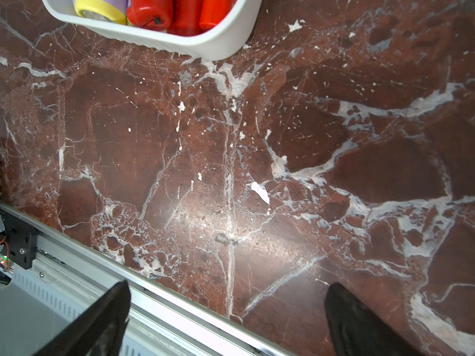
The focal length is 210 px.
the white storage box at 59,5 distance (gripper tips): 32.2 cm
